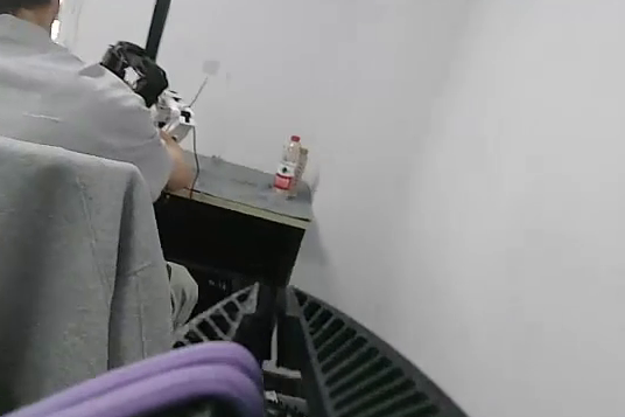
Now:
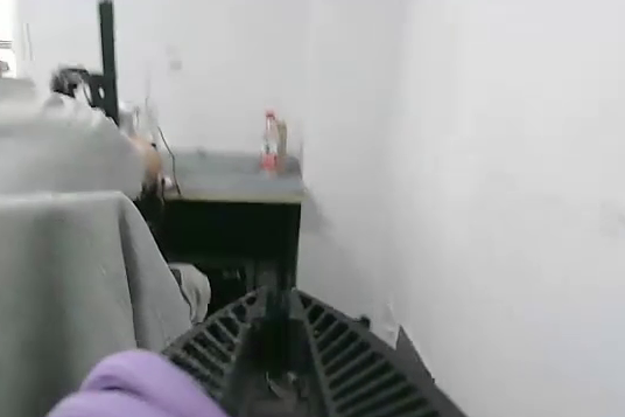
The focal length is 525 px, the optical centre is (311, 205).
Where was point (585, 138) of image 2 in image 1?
out of view
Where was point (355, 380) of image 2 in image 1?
on the gripper
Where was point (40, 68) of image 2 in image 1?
[81, 37]
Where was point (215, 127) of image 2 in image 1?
[237, 136]
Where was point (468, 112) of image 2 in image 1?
[500, 178]
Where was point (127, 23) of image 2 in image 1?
[178, 16]
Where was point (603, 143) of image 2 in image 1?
out of view
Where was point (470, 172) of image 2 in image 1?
[490, 239]
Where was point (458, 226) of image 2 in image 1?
[465, 291]
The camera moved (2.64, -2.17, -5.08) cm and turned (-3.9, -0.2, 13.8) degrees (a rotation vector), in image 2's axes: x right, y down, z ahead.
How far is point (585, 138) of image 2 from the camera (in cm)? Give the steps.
In image 1: out of view, so can't triangulate
Depth ≈ 74.7 cm
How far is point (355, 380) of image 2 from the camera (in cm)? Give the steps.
In image 1: it moves with the camera, so can't triangulate
Depth ≈ 9.9 cm
